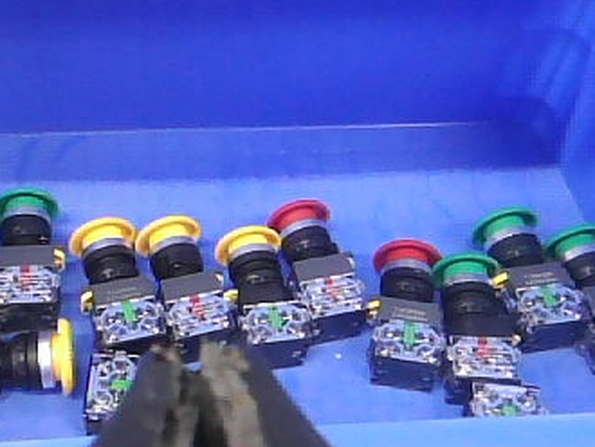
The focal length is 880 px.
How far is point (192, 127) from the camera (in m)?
0.58
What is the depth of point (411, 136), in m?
0.59
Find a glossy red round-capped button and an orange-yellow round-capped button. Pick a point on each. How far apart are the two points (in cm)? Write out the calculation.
Glossy red round-capped button: at (408, 247), depth ≈ 49.0 cm
Orange-yellow round-capped button: at (168, 228), depth ≈ 49.2 cm
Difference in the image plane ≈ 13.3 cm
Depth difference = 49.2 − 49.0 = 0.2 cm
Total distance = √(difference in the image plane² + depth difference²) = √(13.3² + 0.2²) = 13.3 cm
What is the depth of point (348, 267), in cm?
48.4
